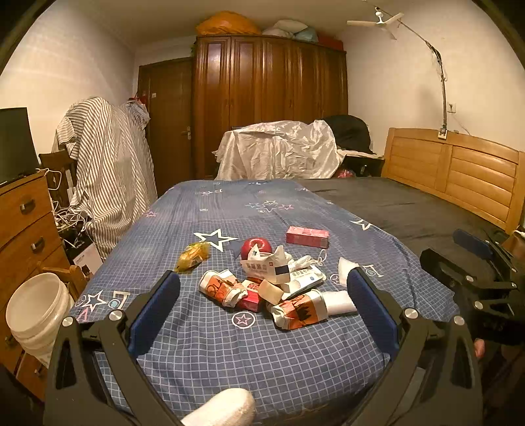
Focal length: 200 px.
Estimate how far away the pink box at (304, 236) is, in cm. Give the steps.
Physical size ≈ 12.7 cm
Endpoints: (286, 234), (328, 239)
Apparent size = √((328 − 286)² + (239 − 234)²) = 42 px
Distance = focal length × physical size ÷ apparent size = 200 × 12.7 ÷ 42 = 60.5 cm
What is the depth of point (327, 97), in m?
2.096
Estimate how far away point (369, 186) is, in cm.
133.0
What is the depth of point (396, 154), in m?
1.499
